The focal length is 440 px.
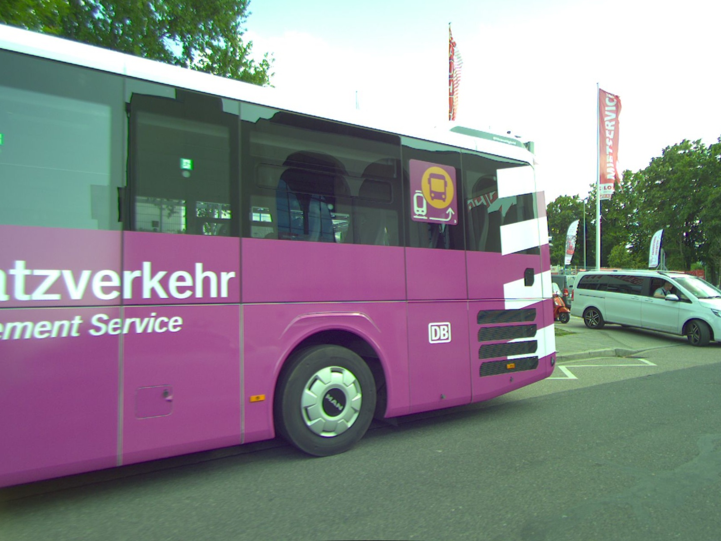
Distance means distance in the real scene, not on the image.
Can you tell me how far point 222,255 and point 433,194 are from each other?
2303 mm

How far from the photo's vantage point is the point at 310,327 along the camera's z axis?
12.9ft

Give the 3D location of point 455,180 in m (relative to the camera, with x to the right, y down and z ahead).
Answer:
(1.04, -0.94, 4.81)

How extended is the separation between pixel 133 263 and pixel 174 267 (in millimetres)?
278

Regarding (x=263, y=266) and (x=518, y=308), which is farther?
(x=518, y=308)

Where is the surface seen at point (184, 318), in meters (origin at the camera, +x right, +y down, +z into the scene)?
(-1.34, 0.35, 3.43)

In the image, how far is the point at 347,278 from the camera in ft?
13.7

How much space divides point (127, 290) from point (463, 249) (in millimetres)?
3294

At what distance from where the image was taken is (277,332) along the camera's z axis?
148 inches

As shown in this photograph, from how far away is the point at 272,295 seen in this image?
12.5 feet

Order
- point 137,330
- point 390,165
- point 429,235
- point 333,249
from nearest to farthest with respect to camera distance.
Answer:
point 137,330 < point 333,249 < point 390,165 < point 429,235

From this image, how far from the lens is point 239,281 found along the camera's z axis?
3.66 metres

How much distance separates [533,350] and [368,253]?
2.55 meters

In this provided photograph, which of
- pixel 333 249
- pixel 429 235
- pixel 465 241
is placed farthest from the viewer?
pixel 465 241

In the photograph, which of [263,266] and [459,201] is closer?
[263,266]

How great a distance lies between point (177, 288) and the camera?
3.45m

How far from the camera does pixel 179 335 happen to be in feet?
11.1

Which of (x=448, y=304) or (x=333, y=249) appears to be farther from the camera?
(x=448, y=304)

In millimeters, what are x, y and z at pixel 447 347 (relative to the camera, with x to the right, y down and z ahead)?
(924, 782, 4672)

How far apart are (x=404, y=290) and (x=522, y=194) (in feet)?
7.05

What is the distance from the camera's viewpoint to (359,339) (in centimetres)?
441

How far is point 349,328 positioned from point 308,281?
574 mm

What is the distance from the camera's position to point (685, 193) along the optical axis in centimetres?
6565
